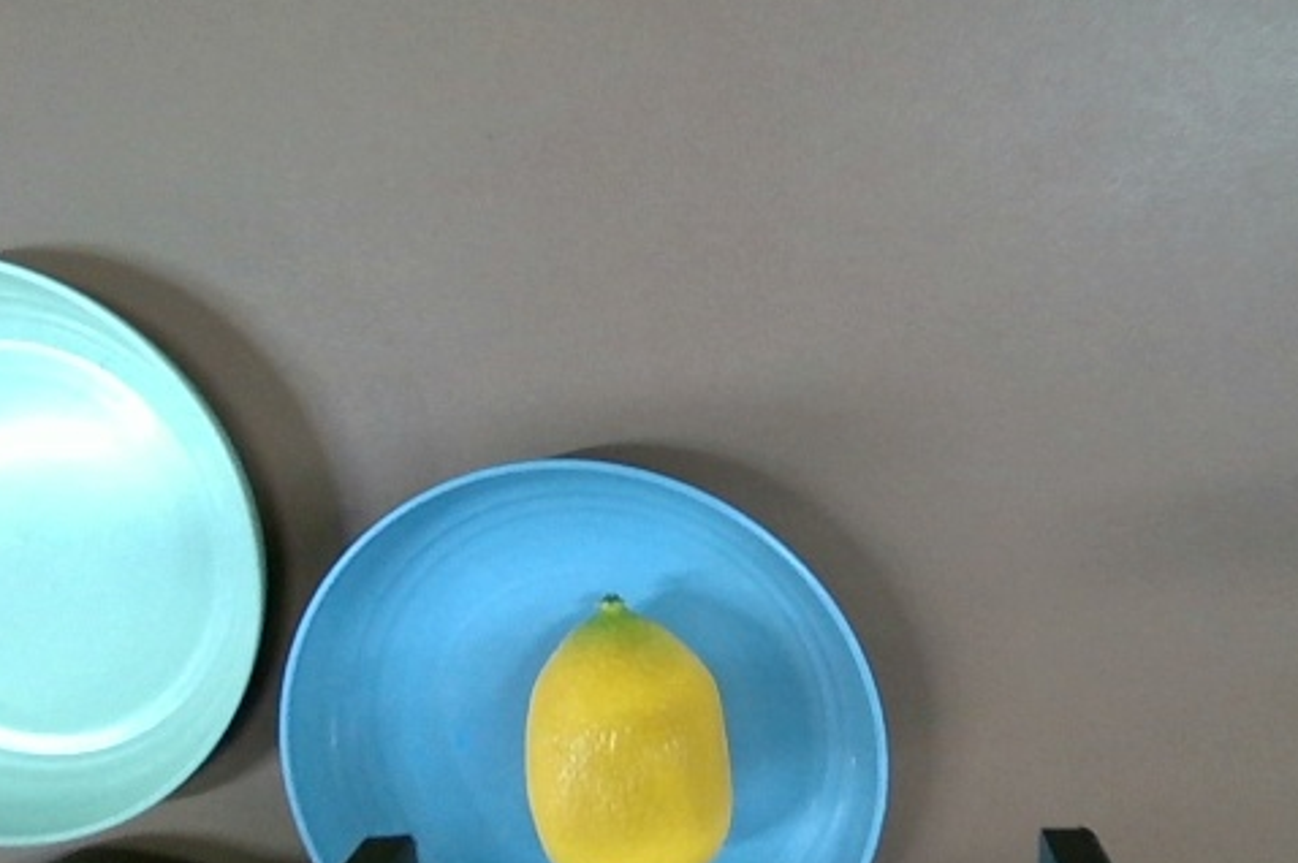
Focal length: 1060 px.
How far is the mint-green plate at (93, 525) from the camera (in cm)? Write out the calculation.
True size ~ 17.7 cm
Edge pixels: (95, 305), (95, 831)
Size in the image = 831 - 305 = 526 px
Distance = focal length * true size / size in the image = 1060 * 17.7 / 526 = 35.7 cm
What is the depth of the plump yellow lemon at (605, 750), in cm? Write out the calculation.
True size ~ 5.7 cm
Edge pixels: (525, 757), (725, 741)
Size in the image = sqrt((725 - 525)**2 + (757 - 741)**2) = 201 px
Distance = focal length * true size / size in the image = 1060 * 5.7 / 201 = 30.1 cm
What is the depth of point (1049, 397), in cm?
32.8
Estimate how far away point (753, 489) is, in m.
0.339
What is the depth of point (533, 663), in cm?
34.5
